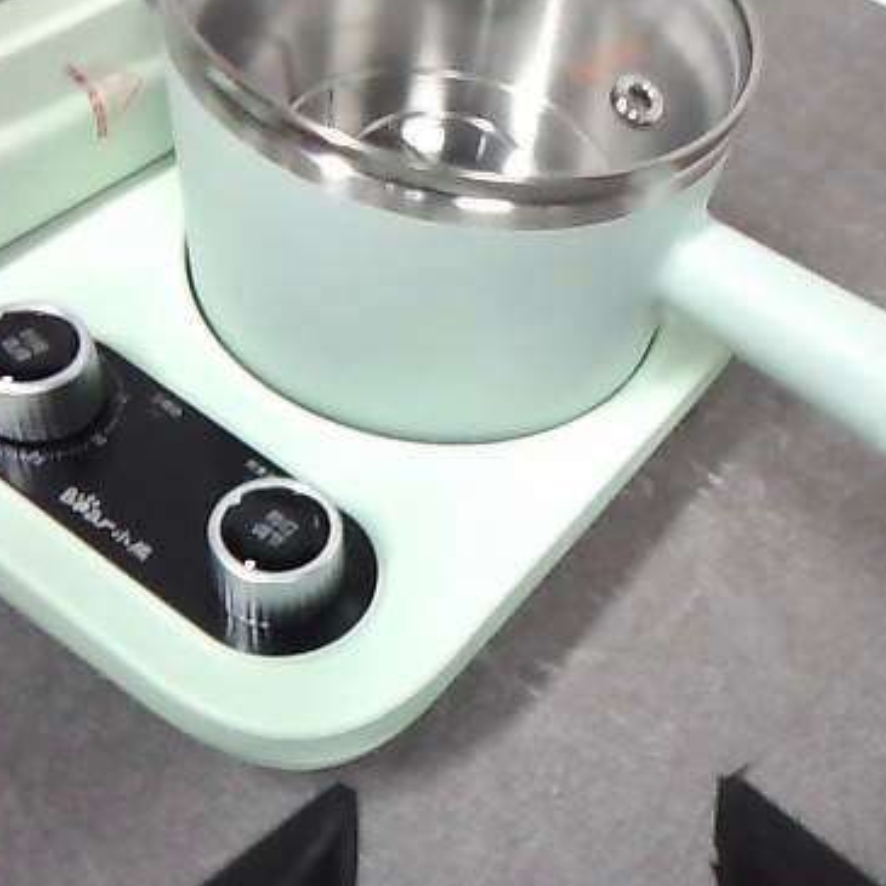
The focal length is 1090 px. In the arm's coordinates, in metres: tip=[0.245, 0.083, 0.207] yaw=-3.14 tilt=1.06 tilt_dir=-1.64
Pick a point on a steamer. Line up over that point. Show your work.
Steamer: pixel (443, 292)
Spot straight below the gripper: below the picture
Gap right in the picture ≈ -0.017 m
Gap up in the picture ≈ 0.169 m
Picture right, in the arm's axes = (cos(yaw), sin(yaw)) = (cos(-3.14), sin(-3.14)) = (-1.000, -0.002)
Picture up, in the arm's axes = (-sin(yaw), cos(yaw)) = (0.002, -1.000)
Move = gap right × picture right + gap up × picture up = -0.017 × (-1.000, -0.002) + 0.169 × (0.002, -1.000) = (0.017, -0.169) m
New position = tip + move = (0.245, 0.083) + (0.017, -0.169) = (0.262, -0.086) m
Length of the move = √(0.017² + (-0.169)²) = 0.170 m
Lined up before the move (within 0.02 m)? 0.170 ≥ 0.02, so no
